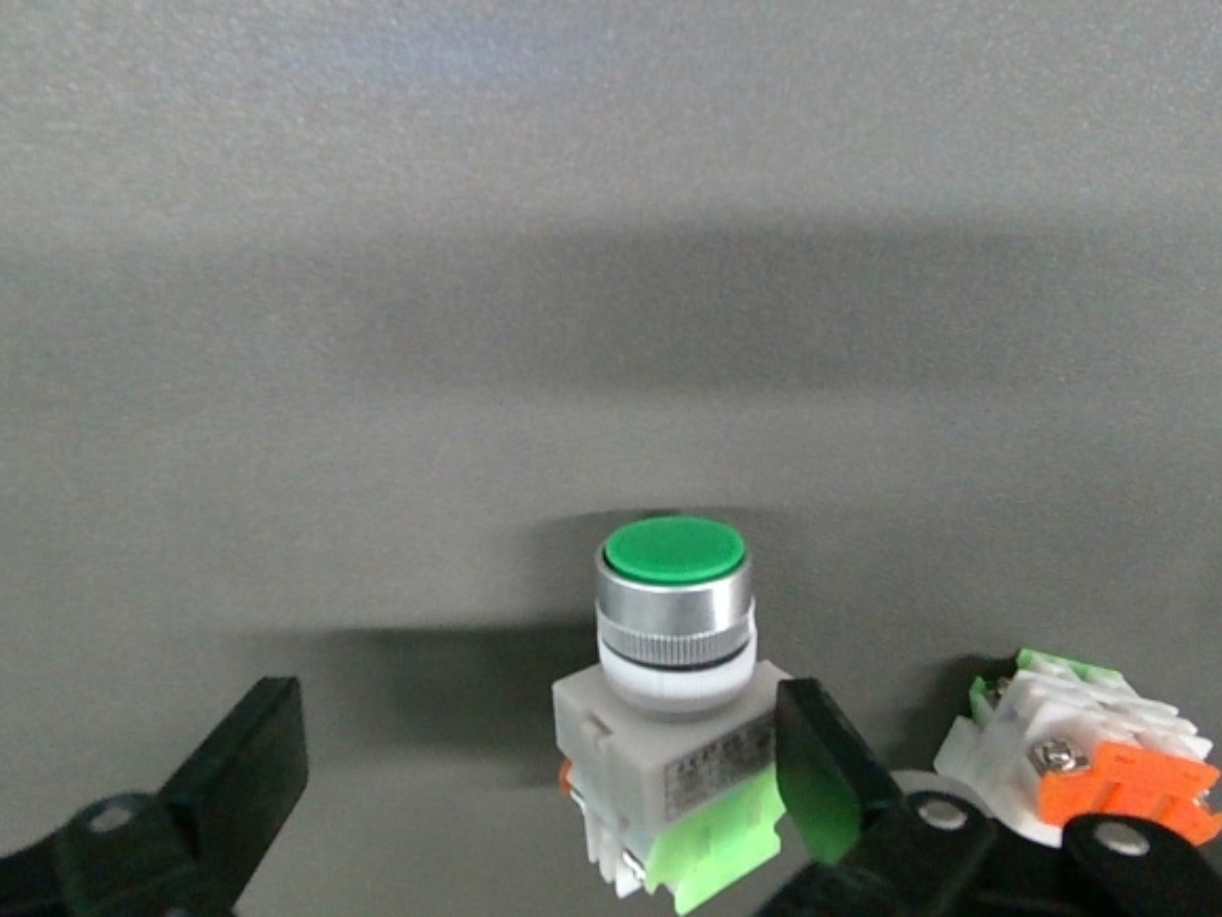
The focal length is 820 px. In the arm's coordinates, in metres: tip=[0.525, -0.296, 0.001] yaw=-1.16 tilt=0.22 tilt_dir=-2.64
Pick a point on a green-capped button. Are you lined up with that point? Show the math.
Green-capped button: pixel (674, 720)
Going straight down, the gripper lands at: (545, 703)
Error right in the image ≈ 0.024 m
Error up in the image ≈ 0.017 m, after correcting for the viewing angle (in raw pixels, the point is below the landing spot)
Image right, in the arm's axes = (cos(yaw), sin(yaw)) = (cos(-1.16), sin(-1.16)) = (0.399, -0.917)
Image up, in the arm's axes = (-sin(yaw), cos(yaw)) = (0.917, 0.399)
Move = error right · image right + error up · image up = 0.024 · (0.399, -0.917) + 0.017 · (0.917, 0.399) = (0.025, -0.015) m
New position = tip + move = (0.525, -0.296) + (0.025, -0.015) = (0.550, -0.311) m
Length of the move = √(0.025² + (-0.015)²) = 0.029 m
Lined up (within 0.02 m)? 0.029 ≥ 0.02, so no
